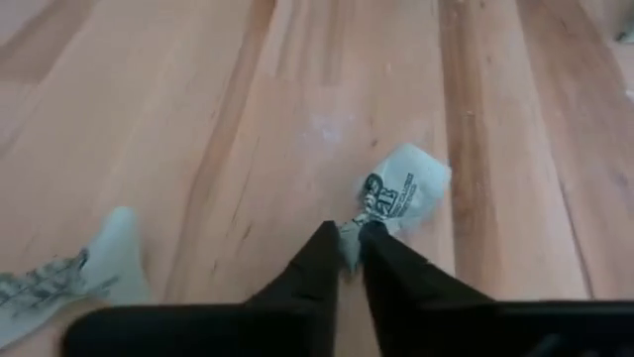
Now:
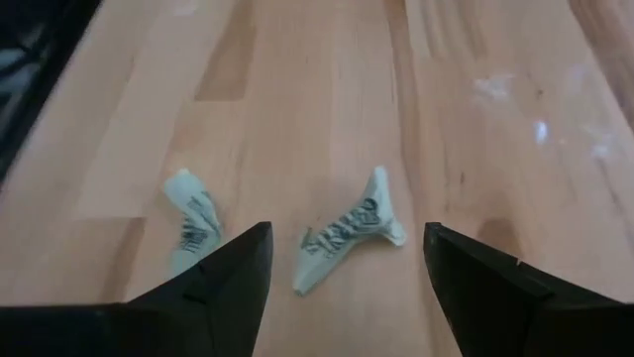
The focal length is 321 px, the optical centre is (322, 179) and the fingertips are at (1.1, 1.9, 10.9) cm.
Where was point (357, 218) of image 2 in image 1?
[55, 274]
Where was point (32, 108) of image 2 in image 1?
out of view
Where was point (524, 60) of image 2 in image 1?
[373, 102]
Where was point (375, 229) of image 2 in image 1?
[83, 291]
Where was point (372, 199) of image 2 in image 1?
[87, 250]
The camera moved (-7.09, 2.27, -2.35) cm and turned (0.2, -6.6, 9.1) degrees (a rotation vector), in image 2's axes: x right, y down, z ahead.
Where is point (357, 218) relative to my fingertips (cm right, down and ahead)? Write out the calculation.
Same point in image 1: (55, 274)
Lens distortion: small
With the camera's turn undone = (55, 274) rotated by (-0.2, 6.6, -9.1) degrees = (128, 303)
Shift in x = 128 - 357 = -229 px
Pixels from centre = 128 - 322 = -194 px
Depth = (focal length * move right - pixels from centre * move ahead) / shift = (321 * (-7.09) - (-194) * (-2.35)) / (-229) = (-2275.89 - 455.9) / (-229) = -2731.79 / (-229) = 11.9 cm
Right of the camera = (x - centre x) * depth / focal length = (357 - 322) * 11.9 / 321 = 1.3 cm
Down from the camera = (y - centre y) * depth / focal length = (218 - 179) * 11.9 / 321 = 1.4 cm
From the fingertips = (right, down, depth) - fingertips = (1.3, 1.4, 11.9) - (1.1, 1.9, 10.9) = (0.2, -0.5, 1.0) cm
Between the fingers? maybe
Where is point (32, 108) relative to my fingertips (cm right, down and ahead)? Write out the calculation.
Same point in image 1: out of view, so can't triangulate
Depth: about 19.8 cm
Right of the camera: about -18.2 cm
Down from the camera: about -4.4 cm
From the fingertips = (right, down, depth) - fingertips = (-18.2, -4.4, 19.8) - (1.1, 1.9, 10.9) = (-19.3, -6.3, 8.9) cm
Between the fingers? no
